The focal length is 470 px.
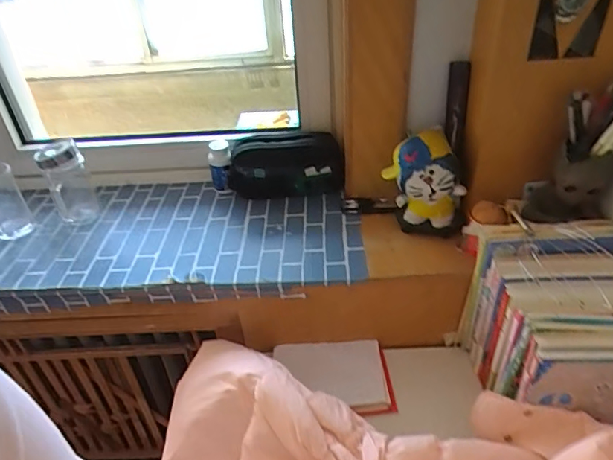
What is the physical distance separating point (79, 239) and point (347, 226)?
0.499 m

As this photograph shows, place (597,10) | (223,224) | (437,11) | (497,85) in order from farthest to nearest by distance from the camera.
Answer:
(223,224), (437,11), (497,85), (597,10)

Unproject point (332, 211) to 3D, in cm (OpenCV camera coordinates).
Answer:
(5.1, -3.7, 92.5)

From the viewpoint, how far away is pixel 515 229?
2.284 ft

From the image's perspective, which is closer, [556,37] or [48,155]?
[556,37]

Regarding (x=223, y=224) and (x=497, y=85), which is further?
(x=223, y=224)

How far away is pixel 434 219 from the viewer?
2.716 ft

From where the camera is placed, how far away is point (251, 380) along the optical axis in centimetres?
66.7

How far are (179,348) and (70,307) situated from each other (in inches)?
8.51

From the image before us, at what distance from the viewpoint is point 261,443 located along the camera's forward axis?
647 millimetres

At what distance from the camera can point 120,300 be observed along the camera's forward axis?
2.576 ft

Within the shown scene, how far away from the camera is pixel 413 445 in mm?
615

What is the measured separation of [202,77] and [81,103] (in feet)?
1.483

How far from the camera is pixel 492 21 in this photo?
2.191 ft

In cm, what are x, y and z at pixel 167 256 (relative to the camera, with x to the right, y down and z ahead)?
(-24.3, 4.6, 81.5)

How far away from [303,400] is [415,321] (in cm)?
27.3

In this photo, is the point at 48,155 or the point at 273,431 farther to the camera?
the point at 48,155

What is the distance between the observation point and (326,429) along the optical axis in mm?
630

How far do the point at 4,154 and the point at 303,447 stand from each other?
2.548 feet

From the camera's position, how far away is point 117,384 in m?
0.954

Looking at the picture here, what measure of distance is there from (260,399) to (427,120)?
2.092ft

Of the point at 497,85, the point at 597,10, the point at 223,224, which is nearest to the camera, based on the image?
the point at 597,10

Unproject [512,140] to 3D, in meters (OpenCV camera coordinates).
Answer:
(0.331, -0.144, 0.753)
